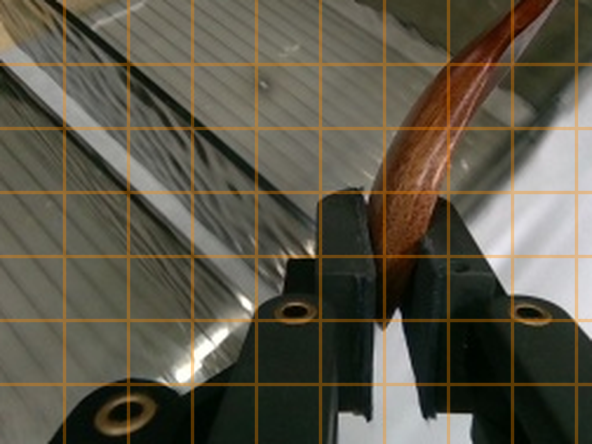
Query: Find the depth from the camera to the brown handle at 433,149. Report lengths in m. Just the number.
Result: 0.089
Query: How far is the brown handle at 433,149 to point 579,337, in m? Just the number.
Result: 0.040
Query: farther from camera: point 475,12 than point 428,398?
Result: Yes.
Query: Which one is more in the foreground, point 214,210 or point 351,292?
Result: point 351,292
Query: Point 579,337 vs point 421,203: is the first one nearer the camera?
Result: Yes.
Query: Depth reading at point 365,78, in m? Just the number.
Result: 0.272
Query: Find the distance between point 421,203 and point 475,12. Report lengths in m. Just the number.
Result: 0.189
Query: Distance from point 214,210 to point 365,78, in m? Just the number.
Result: 0.123
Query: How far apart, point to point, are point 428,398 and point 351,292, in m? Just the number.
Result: 0.022
